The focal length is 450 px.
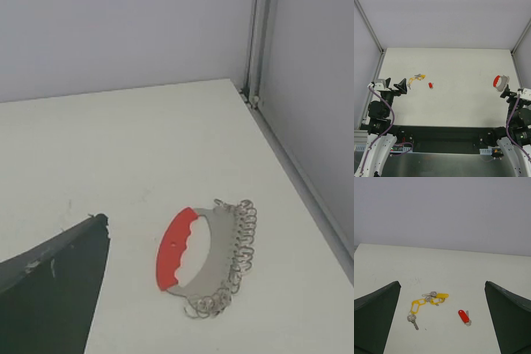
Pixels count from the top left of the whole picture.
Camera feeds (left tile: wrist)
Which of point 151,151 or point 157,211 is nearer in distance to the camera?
point 157,211

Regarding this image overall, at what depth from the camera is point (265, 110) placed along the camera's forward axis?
78.3cm

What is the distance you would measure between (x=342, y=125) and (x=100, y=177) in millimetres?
317

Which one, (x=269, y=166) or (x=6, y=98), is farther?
(x=6, y=98)

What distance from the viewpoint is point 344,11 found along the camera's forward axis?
500 millimetres

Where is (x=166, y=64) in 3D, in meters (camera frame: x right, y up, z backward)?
(-0.017, 0.185, -0.748)

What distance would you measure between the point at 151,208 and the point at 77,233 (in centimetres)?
43.1

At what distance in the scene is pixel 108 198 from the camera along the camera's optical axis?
57.4 cm

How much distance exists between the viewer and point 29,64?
2.296 feet

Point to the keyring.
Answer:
[204, 259]

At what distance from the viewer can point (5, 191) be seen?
1.921 feet

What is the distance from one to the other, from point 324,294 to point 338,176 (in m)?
0.176

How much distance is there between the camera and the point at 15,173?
0.610 metres

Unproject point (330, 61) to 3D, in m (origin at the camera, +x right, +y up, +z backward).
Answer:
(0.194, 0.146, -0.549)

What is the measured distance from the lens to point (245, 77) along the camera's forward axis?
0.794 meters

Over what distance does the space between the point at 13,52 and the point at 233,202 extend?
388 millimetres

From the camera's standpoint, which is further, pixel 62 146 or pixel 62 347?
pixel 62 146

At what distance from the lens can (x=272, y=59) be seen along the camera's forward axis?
72.4 centimetres
